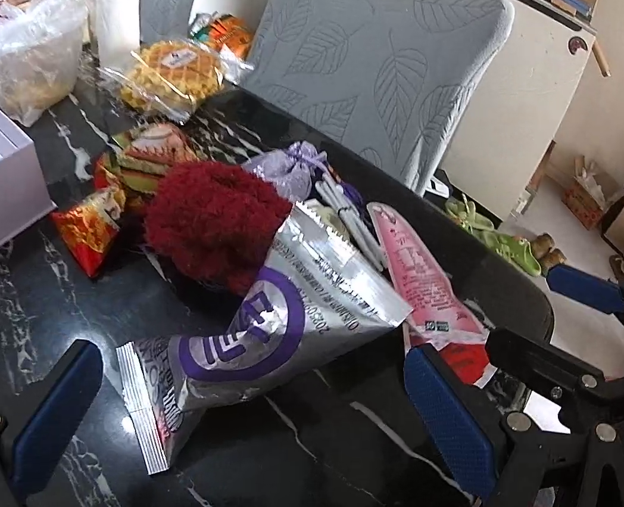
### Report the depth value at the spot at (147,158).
About 18.6 cm.

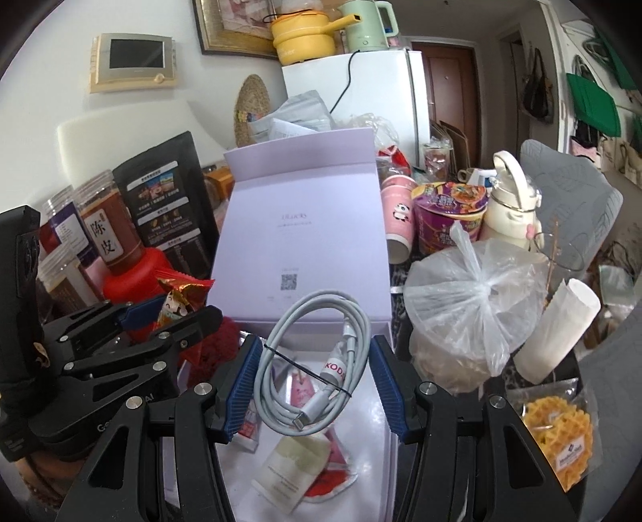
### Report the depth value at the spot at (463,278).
About 20.5 cm.

